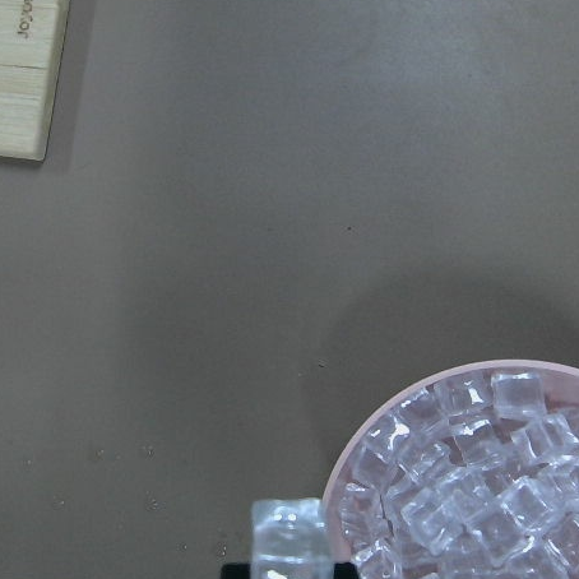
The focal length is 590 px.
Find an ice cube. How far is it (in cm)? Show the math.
Position in the image: (531, 500)
Opposite edges: (515, 519), (551, 489)
Span in the image = √((551 - 515)² + (519 - 489)²) = 47 px
Actual span ≈ 2.6 cm
Depth = focal length · actual span / span in the image = 590 · 2.6 / 47 = 32.6 cm
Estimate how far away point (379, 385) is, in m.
0.394
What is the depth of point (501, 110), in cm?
39.1
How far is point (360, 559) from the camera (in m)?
0.336
